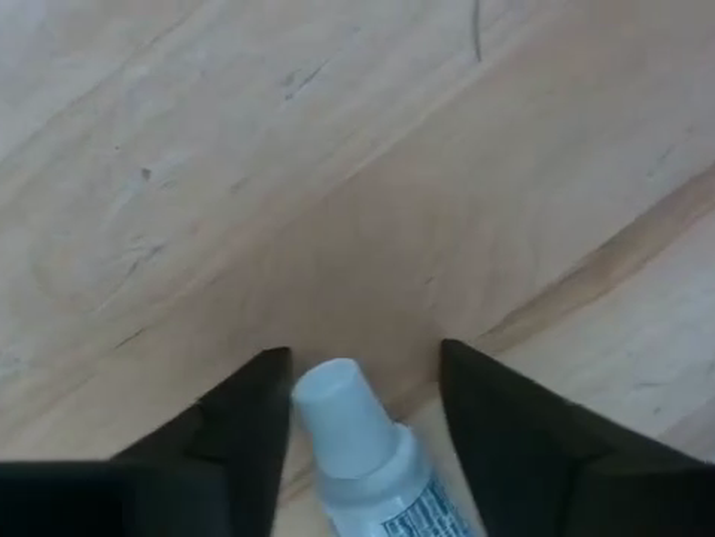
Tell me if the rounded cap would slide into a 30 millimetres opening without touching the sides. Yes or no? Answer: Yes.
Please tell me how long the rounded cap is. Answer in millimetres. A rough figure will do. Answer: 23 millimetres.
In this picture, how far from the camera is the bottle in millimetres? A rough figure will do. Answer: 91 millimetres.
Along the viewing direction, how far away is the rounded cap in millimetres? A rough figure will do. Answer: 93 millimetres.
